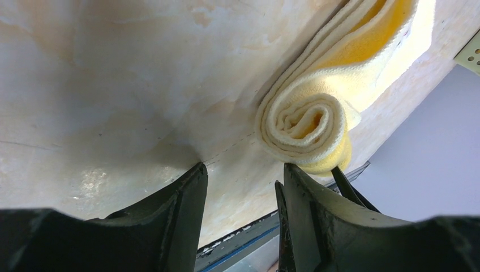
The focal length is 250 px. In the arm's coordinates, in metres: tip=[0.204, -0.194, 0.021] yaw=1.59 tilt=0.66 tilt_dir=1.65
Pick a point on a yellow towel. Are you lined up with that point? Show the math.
Yellow towel: pixel (374, 39)
Spot straight below the gripper: (227, 150)
Gap right in the picture ≈ 0.080 m
Gap up in the picture ≈ 0.062 m
Picture right, in the arm's axes = (cos(yaw), sin(yaw)) = (cos(1.59), sin(1.59)) = (-0.019, 1.000)
Picture up, in the arm's axes = (-sin(yaw), cos(yaw)) = (-1.000, -0.019)
Move = gap right × picture right + gap up × picture up = 0.080 × (-0.019, 1.000) + 0.062 × (-1.000, -0.019) = (-0.064, 0.079) m
New position = tip + move = (0.204, -0.194) + (-0.064, 0.079) = (0.140, -0.115) m
Distance to move = √((-0.064)² + 0.079²) = 0.102 m
Lined up (within 0.02 m)? 0.102 ≥ 0.02, so no
